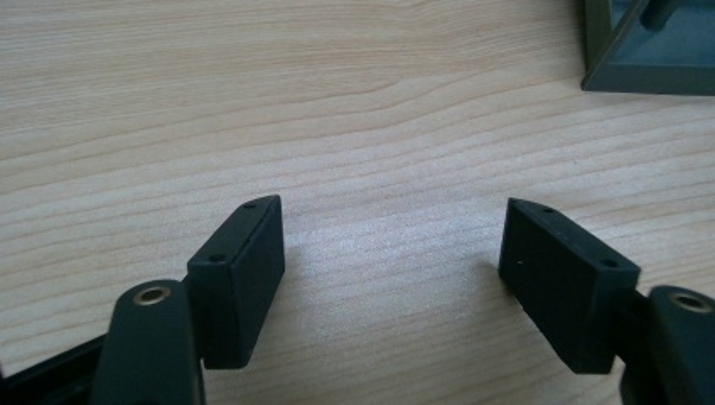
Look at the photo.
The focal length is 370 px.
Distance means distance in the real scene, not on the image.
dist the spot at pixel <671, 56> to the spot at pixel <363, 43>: 4.6 inches
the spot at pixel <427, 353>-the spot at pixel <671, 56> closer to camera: The spot at pixel <427, 353>
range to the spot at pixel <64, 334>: 4.0 inches
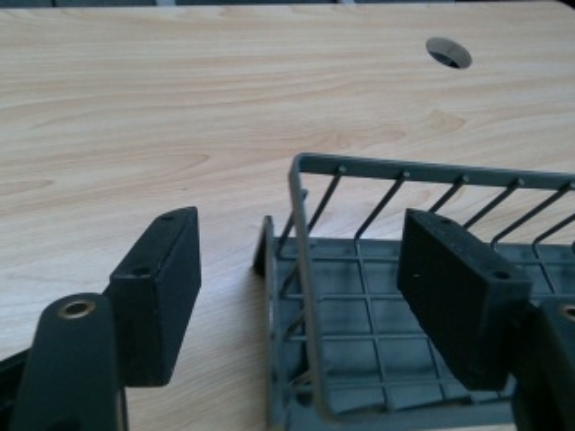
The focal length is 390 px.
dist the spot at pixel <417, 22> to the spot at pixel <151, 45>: 11.1 inches
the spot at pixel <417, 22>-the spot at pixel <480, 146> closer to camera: The spot at pixel <480, 146>
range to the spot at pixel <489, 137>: 13.7 inches
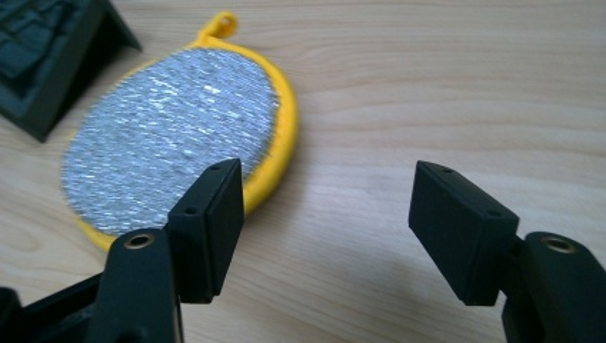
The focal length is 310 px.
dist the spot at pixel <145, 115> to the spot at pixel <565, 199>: 7.6 inches
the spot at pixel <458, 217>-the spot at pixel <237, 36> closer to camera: The spot at pixel <458, 217>
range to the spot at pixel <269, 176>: 5.3 inches
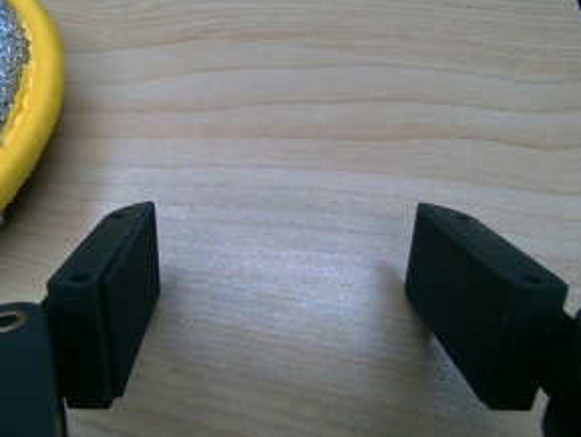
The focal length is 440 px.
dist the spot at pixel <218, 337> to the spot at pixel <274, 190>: 1.7 inches
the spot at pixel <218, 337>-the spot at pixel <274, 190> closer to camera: The spot at pixel <218, 337>
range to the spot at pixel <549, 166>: 5.3 inches
